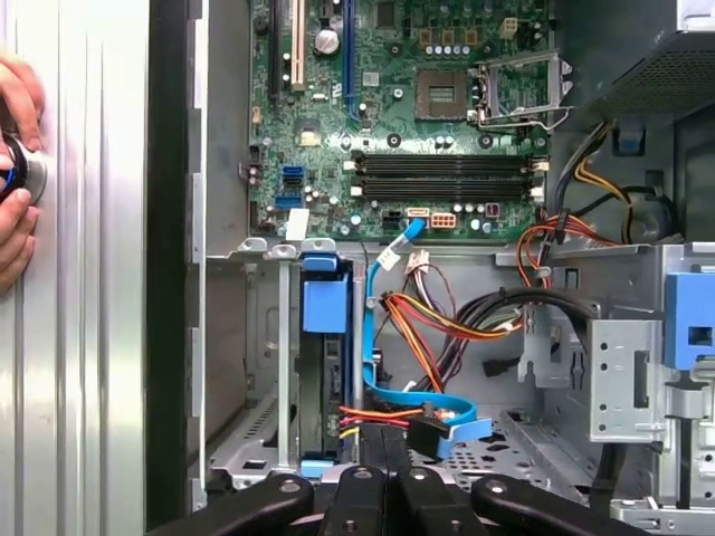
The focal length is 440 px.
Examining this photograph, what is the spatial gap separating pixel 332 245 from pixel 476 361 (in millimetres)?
214

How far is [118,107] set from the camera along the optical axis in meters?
0.392

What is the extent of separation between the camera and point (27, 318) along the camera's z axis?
39.6 centimetres

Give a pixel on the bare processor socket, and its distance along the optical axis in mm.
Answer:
(441,96), 365 mm

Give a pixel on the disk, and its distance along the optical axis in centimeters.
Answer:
(332, 385), 23.4 centimeters

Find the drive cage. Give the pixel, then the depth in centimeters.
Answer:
[250, 356], 38.6 centimeters

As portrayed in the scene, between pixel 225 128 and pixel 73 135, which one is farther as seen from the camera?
pixel 73 135

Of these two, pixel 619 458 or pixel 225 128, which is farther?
pixel 225 128

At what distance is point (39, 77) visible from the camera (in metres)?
0.392

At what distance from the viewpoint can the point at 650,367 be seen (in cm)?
21.8

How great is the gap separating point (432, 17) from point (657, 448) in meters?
0.346

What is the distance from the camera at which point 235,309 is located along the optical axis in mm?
354

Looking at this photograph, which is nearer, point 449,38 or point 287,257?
point 287,257

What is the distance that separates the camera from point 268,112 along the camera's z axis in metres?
0.370

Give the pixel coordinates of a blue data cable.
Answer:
(370, 324)

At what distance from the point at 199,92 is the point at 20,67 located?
10.77 inches

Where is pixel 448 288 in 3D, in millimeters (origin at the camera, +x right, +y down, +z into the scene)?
(77, 13, 373)

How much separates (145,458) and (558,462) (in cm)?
24.6

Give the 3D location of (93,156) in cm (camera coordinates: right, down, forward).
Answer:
(-23.8, -10.5, 39.4)

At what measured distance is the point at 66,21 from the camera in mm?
391

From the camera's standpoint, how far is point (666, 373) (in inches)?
8.57
